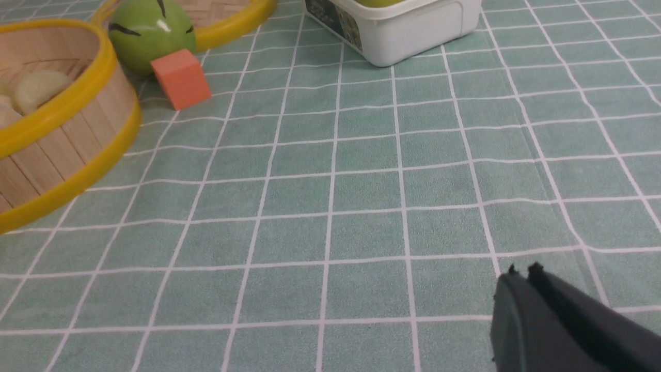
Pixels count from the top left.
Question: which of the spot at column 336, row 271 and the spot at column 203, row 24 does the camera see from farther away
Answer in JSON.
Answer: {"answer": "spot at column 203, row 24"}

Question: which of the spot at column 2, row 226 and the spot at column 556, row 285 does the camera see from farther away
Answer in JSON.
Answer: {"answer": "spot at column 2, row 226"}

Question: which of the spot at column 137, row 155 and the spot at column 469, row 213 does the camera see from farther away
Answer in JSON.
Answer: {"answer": "spot at column 137, row 155"}

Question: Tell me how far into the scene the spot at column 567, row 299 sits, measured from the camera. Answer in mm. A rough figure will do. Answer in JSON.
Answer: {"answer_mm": 95}

